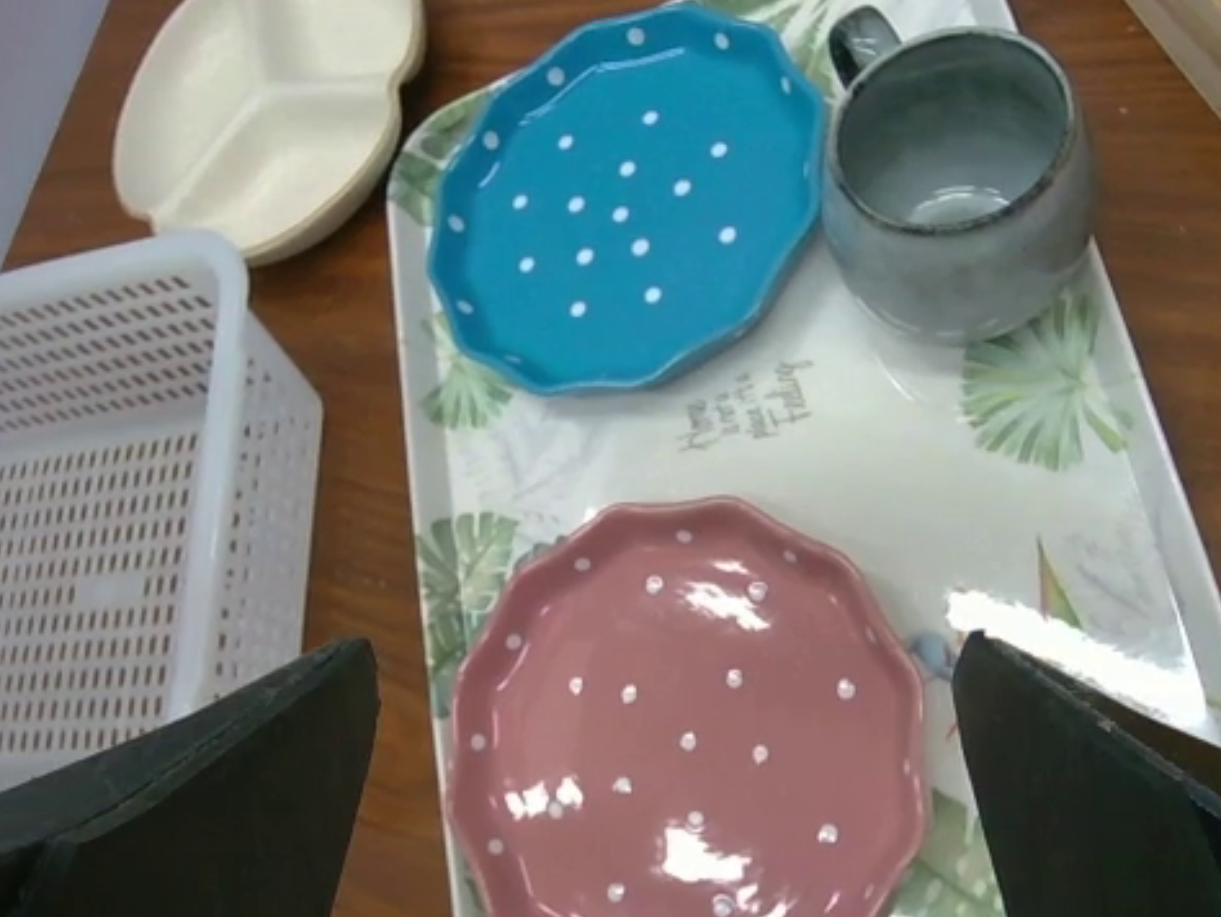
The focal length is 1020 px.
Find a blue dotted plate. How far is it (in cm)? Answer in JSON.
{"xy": [627, 212], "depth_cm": 46.7}
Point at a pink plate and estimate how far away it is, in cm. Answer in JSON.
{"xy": [689, 807], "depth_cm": 39.0}
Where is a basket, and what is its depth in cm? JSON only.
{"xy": [75, 444], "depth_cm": 58.1}
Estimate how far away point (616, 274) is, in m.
0.460
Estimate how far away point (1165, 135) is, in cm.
40.1
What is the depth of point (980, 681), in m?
0.140
